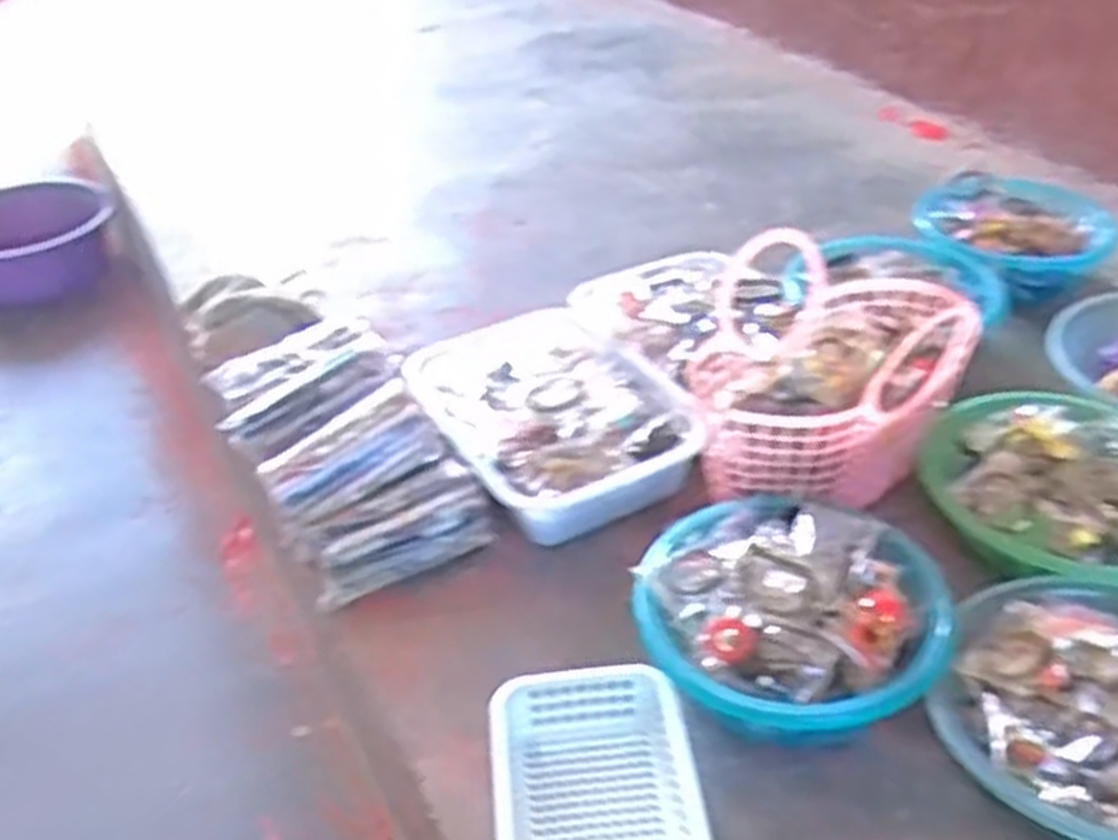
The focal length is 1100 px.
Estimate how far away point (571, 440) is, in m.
1.022
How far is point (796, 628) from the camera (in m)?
0.776
